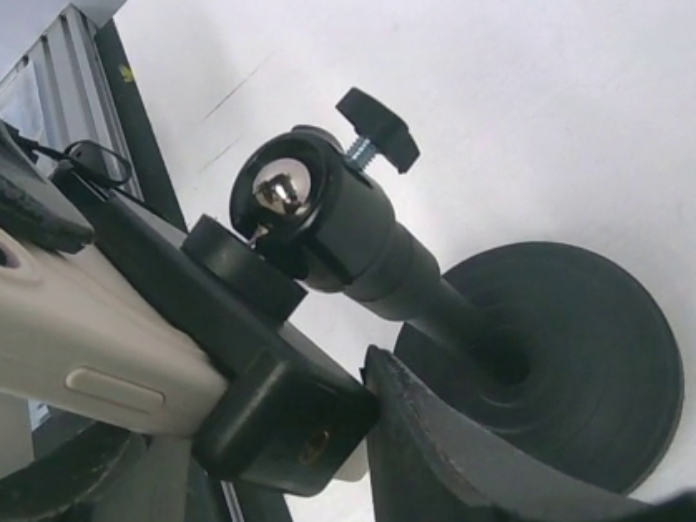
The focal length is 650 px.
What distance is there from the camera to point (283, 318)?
0.425 feet

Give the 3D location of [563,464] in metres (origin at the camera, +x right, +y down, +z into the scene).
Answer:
(0.078, 0.074, 0.241)

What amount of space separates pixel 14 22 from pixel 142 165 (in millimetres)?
279

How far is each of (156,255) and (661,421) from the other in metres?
0.193

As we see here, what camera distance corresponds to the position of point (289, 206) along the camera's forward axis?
130 millimetres

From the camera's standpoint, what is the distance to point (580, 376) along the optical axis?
0.247 meters

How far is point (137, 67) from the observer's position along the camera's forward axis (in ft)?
1.711

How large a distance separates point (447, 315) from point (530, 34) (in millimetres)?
203

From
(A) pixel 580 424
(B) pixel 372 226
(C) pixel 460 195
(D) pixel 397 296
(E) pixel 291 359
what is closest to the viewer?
(E) pixel 291 359

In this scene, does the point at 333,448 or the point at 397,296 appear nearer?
the point at 333,448

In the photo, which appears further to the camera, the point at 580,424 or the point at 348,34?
the point at 348,34

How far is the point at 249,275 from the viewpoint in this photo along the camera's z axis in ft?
0.410

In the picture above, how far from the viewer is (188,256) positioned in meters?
0.125

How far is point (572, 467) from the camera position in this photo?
240mm

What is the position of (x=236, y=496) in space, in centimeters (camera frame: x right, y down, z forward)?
(-1.2, 2.6, 7.0)

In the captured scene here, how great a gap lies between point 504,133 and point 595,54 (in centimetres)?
5.2

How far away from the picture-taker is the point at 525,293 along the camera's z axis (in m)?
0.272

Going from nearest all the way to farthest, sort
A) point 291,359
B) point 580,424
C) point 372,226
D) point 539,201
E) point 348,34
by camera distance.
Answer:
1. point 291,359
2. point 372,226
3. point 580,424
4. point 539,201
5. point 348,34

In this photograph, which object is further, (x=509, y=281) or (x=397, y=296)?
(x=509, y=281)

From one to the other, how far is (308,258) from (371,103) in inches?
1.46

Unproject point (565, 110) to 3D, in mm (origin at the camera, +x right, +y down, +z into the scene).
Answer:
(98, -68, 309)

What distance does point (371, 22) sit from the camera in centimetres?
39.8

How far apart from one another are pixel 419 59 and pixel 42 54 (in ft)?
1.444
